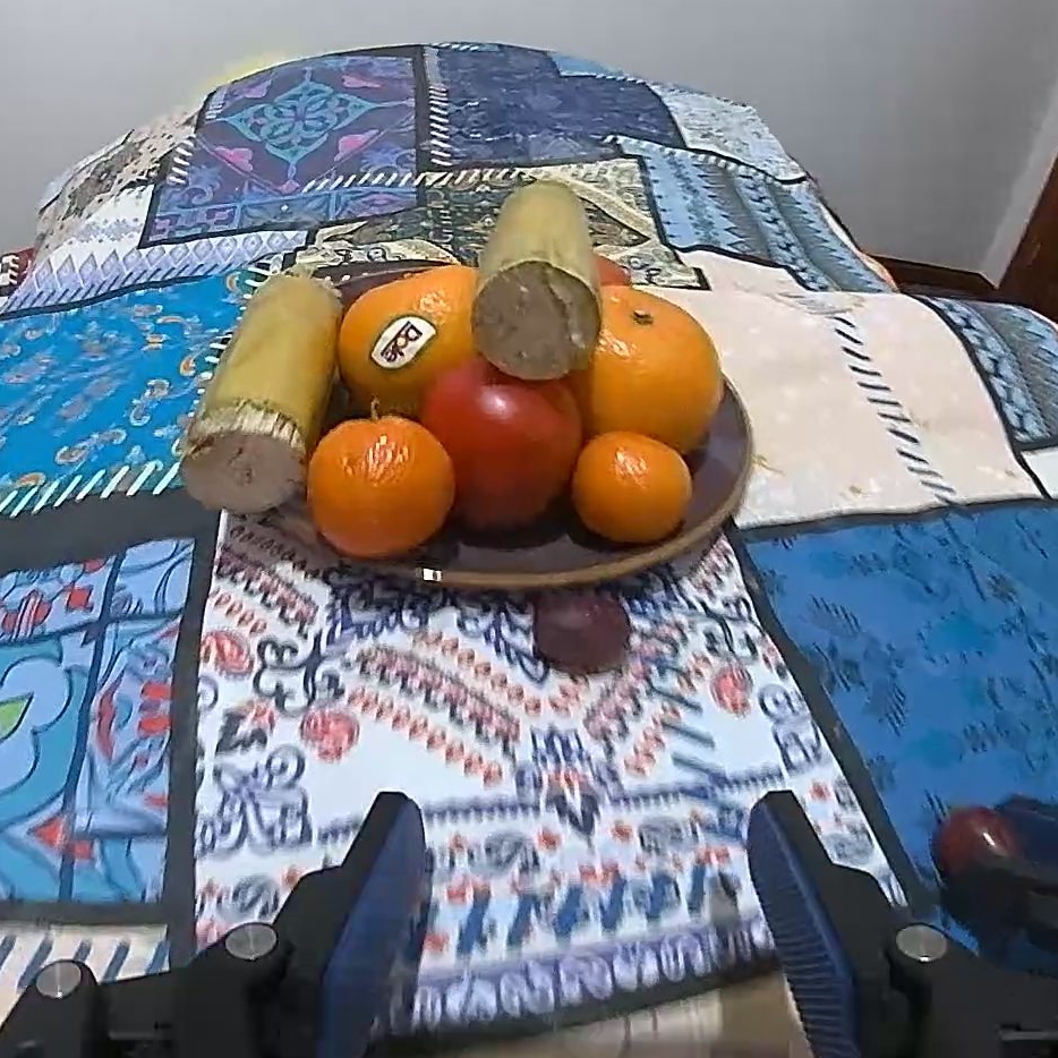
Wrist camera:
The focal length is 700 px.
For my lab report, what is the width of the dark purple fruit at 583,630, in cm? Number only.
2.6
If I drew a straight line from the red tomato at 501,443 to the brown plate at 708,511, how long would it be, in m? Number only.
0.072
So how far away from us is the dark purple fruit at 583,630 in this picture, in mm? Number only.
178
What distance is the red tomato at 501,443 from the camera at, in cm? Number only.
17.7
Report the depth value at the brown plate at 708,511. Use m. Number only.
0.214
